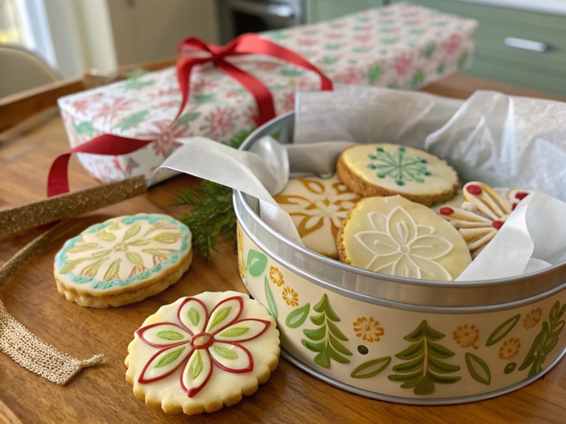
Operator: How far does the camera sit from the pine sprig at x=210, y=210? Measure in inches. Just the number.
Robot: 16.9
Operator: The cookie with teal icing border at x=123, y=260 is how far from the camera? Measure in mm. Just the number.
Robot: 387
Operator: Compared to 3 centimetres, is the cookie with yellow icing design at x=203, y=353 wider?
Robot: yep
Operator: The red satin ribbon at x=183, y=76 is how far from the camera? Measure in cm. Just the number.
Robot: 51.5
